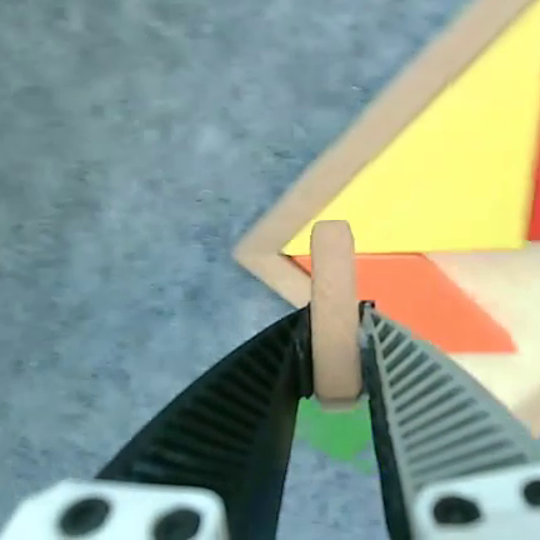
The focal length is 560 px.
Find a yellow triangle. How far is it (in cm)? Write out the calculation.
Pixel: (449, 186)
Edge pixels: (416, 116), (525, 227)
Span in pixels = √((525 - 416)² + (227 - 116)²) = 156 px
True span ≈ 4.3 cm
Distance from the camera = focal length × true span / span in pixels = 560 × 4.3 / 156 = 15.4 cm
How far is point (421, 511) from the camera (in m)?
0.07
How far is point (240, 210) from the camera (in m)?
0.17
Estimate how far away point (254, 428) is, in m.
0.09
